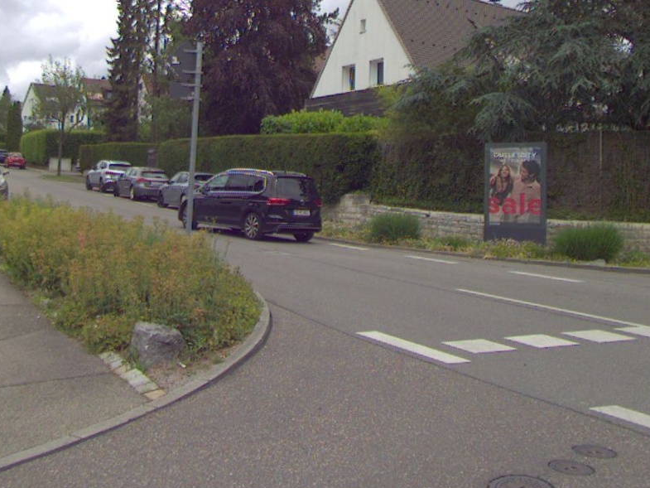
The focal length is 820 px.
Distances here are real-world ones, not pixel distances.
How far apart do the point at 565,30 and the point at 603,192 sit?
4.33 metres

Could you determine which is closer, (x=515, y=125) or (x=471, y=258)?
(x=471, y=258)

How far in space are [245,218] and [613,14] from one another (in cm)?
1244

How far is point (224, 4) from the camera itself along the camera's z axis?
181 feet

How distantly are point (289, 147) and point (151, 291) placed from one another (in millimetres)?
21727

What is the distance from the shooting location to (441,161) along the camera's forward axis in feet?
82.1

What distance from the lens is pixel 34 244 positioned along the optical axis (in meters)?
10.6

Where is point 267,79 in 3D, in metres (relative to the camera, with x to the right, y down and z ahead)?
(-3.71, -10.20, 52.40)

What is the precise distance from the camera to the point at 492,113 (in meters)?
23.1

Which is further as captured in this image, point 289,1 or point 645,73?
point 289,1

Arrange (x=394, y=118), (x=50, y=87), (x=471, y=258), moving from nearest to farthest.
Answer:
(x=471, y=258), (x=394, y=118), (x=50, y=87)

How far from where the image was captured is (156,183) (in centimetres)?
3430

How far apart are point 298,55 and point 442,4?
44.2 feet

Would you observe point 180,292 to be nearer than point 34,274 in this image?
Yes

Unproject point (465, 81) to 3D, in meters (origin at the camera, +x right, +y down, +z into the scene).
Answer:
(3.92, -4.46, 23.74)

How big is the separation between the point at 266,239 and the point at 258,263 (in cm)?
478

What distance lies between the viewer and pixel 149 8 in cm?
5493

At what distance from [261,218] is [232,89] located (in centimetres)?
3600

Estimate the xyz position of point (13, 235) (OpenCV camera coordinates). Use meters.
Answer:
(-4.23, -0.09, 10.67)

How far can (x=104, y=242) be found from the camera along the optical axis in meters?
9.59

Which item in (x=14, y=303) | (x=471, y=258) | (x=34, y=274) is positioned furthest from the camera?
(x=471, y=258)

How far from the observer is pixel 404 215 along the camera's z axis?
67.4 feet

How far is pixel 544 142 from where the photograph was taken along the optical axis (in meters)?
23.7
